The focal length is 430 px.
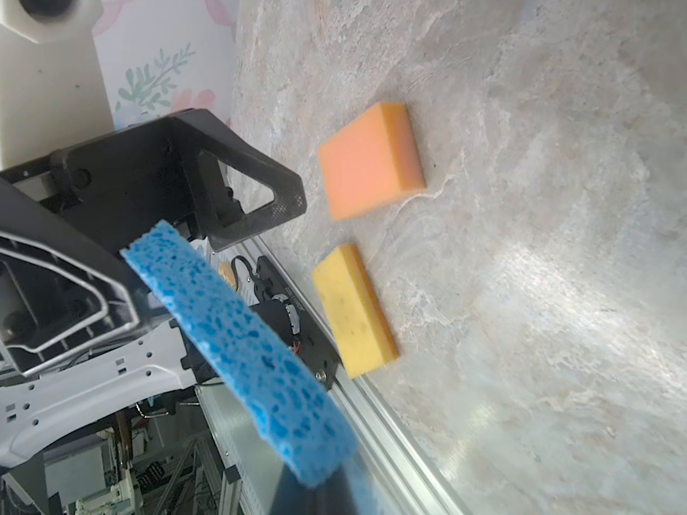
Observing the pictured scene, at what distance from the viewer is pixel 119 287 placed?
0.114 metres

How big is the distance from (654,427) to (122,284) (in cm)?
28.0

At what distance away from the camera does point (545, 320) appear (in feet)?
0.956

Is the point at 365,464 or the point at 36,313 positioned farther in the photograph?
the point at 365,464

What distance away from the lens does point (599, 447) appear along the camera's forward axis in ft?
0.921

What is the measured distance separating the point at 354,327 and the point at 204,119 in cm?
28.2

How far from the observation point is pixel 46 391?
1.381 ft

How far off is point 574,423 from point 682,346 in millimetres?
84

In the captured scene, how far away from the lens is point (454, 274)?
344 mm

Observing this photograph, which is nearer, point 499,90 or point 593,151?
point 593,151

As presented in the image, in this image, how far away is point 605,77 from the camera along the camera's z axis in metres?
0.234

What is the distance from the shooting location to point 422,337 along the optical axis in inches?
15.21

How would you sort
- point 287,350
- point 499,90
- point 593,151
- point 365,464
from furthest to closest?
point 365,464 > point 499,90 > point 593,151 > point 287,350

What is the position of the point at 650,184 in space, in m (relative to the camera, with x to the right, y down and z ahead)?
(0.157, -0.036, 0.230)

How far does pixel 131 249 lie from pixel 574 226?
24.8 centimetres

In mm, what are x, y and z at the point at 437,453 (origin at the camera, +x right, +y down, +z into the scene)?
(81, 161, 398)

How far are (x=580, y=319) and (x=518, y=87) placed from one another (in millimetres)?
140

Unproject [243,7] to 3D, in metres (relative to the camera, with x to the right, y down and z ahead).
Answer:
(-0.136, -0.313, 0.541)

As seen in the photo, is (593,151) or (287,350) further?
(593,151)

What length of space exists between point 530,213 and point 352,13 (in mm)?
235

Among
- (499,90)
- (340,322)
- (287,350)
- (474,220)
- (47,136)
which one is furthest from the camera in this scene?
(340,322)

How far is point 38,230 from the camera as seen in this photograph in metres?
0.120

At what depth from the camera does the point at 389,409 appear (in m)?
0.446
